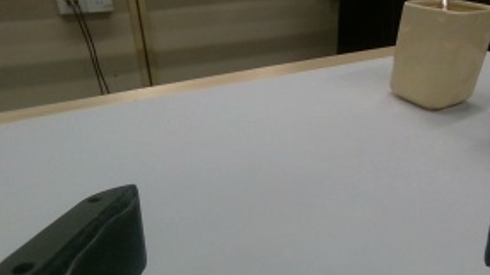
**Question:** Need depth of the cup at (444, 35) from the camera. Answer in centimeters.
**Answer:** 38.3 centimeters

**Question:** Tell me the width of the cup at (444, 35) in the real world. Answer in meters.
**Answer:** 0.096 meters

